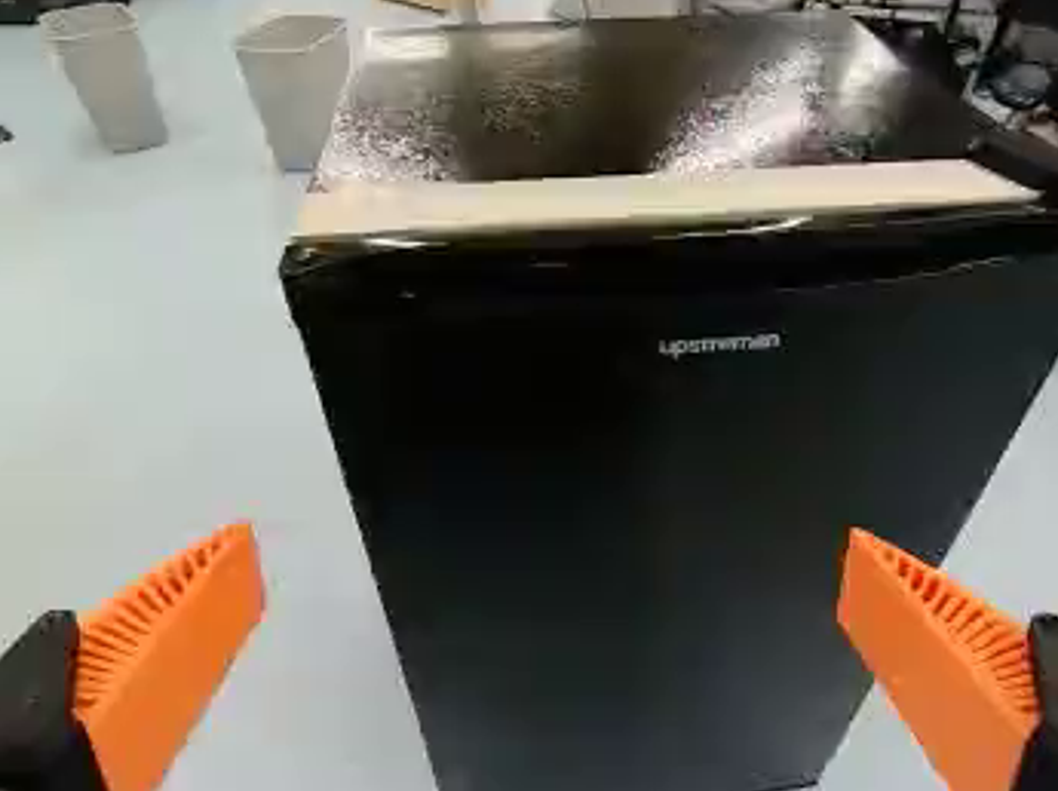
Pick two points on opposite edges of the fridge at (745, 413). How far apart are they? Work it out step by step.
Real size ≈ 46.7 cm
Opposite edges: (328, 434), (1035, 399)
Apparent size = √((1035 - 328)² + (434 - 399)²) = 708 px
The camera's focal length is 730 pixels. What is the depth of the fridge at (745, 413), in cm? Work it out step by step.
Depth = focal length · real size / apparent size = 730 · 46.7 / 708 = 48.2 cm
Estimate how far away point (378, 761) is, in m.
0.954
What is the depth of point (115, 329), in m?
1.670
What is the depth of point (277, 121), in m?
2.176
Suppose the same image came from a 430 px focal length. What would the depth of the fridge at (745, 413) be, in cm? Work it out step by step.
Depth = focal length · real size / apparent size = 430 · 46.7 / 708 = 28.4 cm
